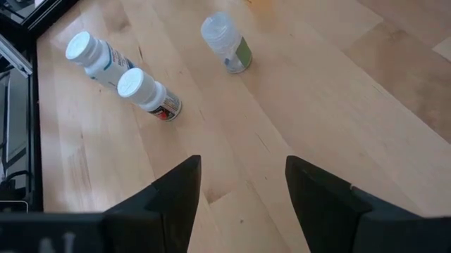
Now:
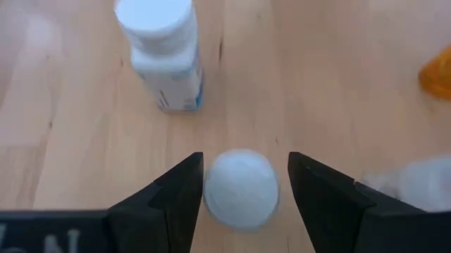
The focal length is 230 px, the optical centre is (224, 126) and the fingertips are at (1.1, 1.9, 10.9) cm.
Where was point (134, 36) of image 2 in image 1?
[77, 61]
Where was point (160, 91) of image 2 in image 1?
[109, 82]
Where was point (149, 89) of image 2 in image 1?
[101, 83]
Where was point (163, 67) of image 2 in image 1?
[96, 67]
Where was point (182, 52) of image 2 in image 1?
[100, 57]
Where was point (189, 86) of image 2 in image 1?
[117, 69]
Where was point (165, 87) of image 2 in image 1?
[107, 78]
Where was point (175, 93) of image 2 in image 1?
[114, 78]
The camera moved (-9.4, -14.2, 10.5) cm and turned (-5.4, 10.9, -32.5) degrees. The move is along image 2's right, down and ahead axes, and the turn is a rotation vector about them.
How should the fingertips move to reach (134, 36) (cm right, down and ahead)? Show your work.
Match in image 1: (77, 61)
Lens distortion: small
Corrected for the turn = (77, 61) rotated by (5.4, -10.9, 32.5) degrees = (79, -70)
Disparity in y = -70 - 36 = -106 px
Pixels from centre = -70 - 126 = -196 px
Depth = (focal length · move down - pixels from centre · move ahead) / disparity = (230 · (-14.2) - (-196) · 10.5) / (-106) = (-3266 - (-2058)) / (-106) = -1208 / (-106) = 11.4 cm
Right of the camera = (x - centre x) · depth / focal length = (134 - 224) · 11.4 / 230 = -4.5 cm
Down from the camera = (y - centre y) · depth / focal length = (36 - 126) · 11.4 / 230 = -4.5 cm
From the fingertips = (right, down, depth) - fingertips = (-4.5, -4.5, 11.4) - (1.1, 1.9, 10.9) = (-5.6, -6.4, 0.5) cm
Between the fingers? no
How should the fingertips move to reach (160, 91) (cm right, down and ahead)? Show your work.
Match in image 1: (109, 82)
Lens distortion: small
Corrected for the turn = (109, 82) rotated by (5.4, -10.9, 32.5) degrees = (102, -23)
Disparity in y = -23 - 91 = -114 px
Pixels from centre = -23 - 126 = -149 px
Depth = (focal length · move down - pixels from centre · move ahead) / disparity = (230 · (-14.2) - (-149) · 10.5) / (-114) = (-3266 - (-1564.5)) / (-114) = -1701.5 / (-114) = 14.9 cm
Right of the camera = (x - centre x) · depth / focal length = (160 - 224) · 14.9 / 230 = -4.1 cm
Down from the camera = (y - centre y) · depth / focal length = (91 - 126) · 14.9 / 230 = -2.3 cm
From the fingertips = (right, down, depth) - fingertips = (-4.1, -2.3, 14.9) - (1.1, 1.9, 10.9) = (-5.2, -4.2, 4.0) cm
Between the fingers? no
